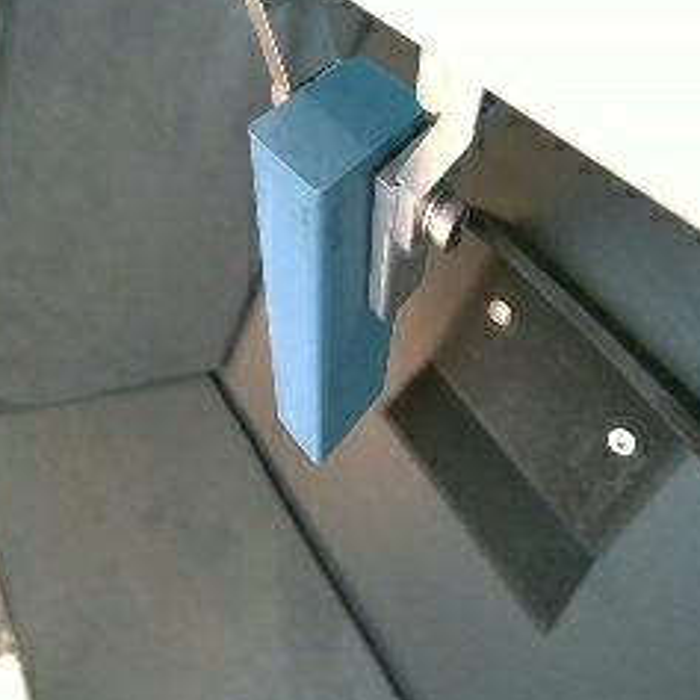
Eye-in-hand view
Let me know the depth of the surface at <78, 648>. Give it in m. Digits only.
0.330
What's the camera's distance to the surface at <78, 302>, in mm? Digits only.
370
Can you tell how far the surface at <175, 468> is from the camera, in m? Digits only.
0.378
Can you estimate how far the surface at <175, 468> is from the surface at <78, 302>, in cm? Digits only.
13.0
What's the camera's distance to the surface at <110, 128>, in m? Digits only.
0.319
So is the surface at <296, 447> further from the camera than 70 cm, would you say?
no
